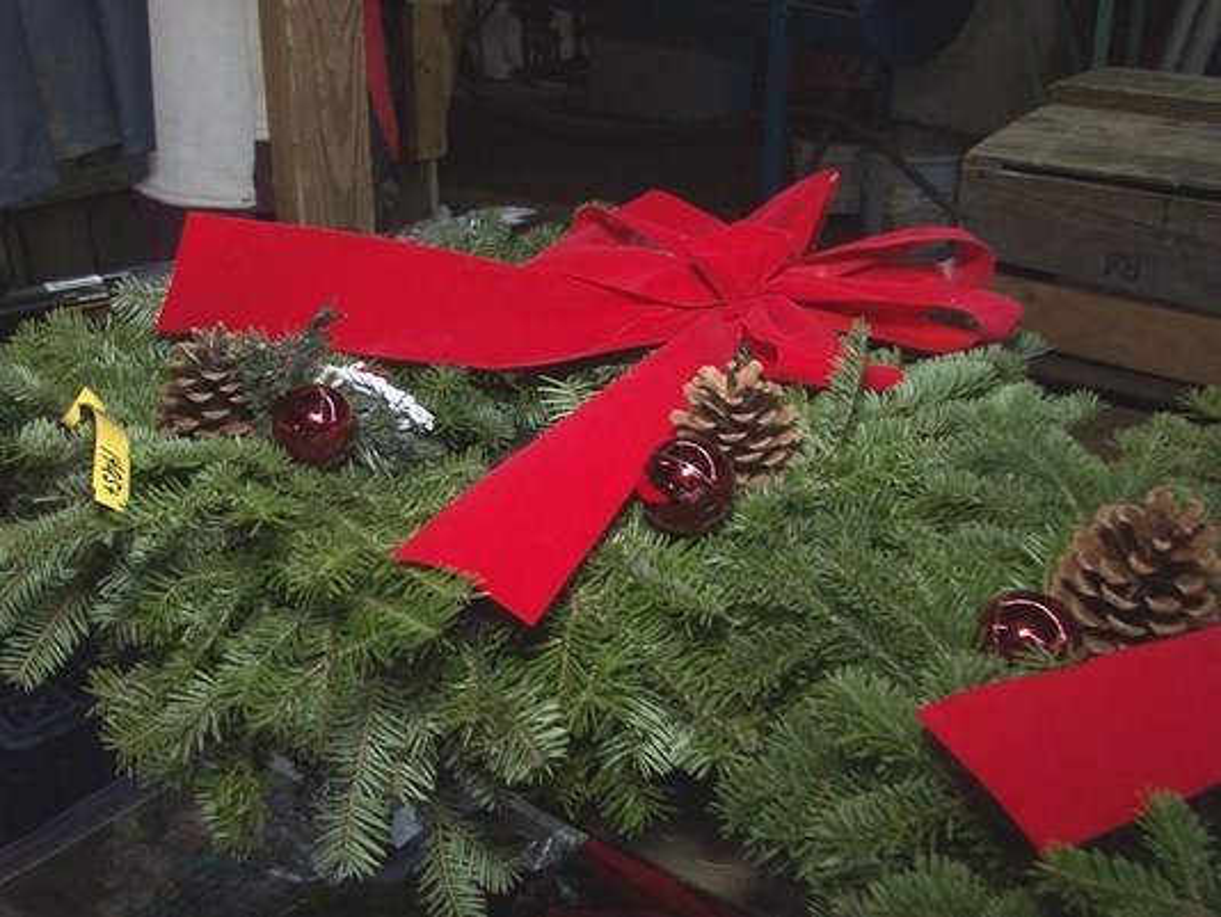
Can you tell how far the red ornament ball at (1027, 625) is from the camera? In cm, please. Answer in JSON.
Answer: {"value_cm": 87.0}
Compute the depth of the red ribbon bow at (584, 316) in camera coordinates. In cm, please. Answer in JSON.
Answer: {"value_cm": 113.5}
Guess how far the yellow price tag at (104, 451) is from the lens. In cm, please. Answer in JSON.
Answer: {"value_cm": 100.1}
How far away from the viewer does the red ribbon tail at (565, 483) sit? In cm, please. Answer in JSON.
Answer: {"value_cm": 98.0}
